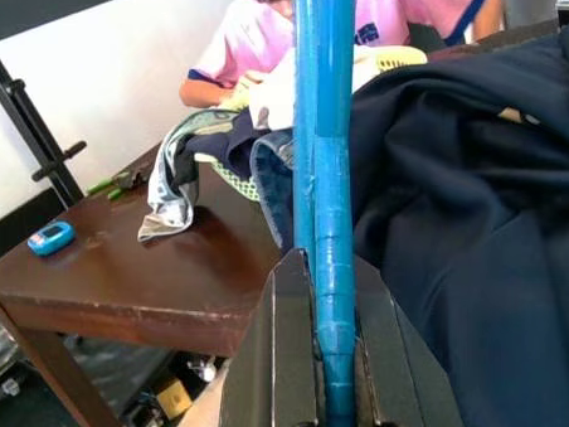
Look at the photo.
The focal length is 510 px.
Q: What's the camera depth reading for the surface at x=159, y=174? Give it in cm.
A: Relative to the camera, the surface at x=159, y=174 sits at a depth of 56.8 centimeters.
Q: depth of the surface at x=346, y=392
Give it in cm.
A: The depth of the surface at x=346, y=392 is 7.5 centimeters.
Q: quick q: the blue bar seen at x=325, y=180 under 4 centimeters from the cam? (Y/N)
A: N.
